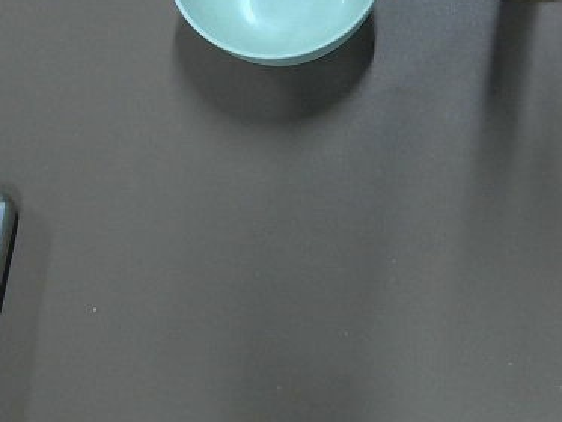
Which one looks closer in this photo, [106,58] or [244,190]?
[244,190]

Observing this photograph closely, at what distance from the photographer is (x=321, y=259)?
443 millimetres

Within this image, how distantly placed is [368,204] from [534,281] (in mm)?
114

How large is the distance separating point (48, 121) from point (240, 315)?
0.613 ft

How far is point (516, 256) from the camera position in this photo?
42.4 centimetres

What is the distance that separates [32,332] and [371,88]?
10.64 inches

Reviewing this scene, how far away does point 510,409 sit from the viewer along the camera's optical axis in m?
0.409

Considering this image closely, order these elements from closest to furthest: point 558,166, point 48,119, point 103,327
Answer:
point 558,166 < point 103,327 < point 48,119

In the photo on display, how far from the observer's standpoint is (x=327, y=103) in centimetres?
46.1

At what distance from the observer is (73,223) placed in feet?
1.553

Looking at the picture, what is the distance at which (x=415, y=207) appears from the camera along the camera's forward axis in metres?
0.440

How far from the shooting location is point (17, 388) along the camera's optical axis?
18.10 inches

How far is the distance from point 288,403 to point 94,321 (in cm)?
13.5

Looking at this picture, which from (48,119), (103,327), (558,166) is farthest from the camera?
(48,119)

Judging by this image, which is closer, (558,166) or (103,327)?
(558,166)

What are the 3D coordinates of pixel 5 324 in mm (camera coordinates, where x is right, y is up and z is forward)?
(-177, -74, 469)

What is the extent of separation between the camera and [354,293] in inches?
17.18

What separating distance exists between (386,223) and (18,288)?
0.242 m

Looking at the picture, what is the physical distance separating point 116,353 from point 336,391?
14.2cm

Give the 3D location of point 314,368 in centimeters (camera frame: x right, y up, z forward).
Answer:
(2.1, -9.8, 43.2)

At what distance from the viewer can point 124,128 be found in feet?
1.574

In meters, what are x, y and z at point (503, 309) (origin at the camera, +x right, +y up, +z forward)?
(0.138, -0.061, 0.420)
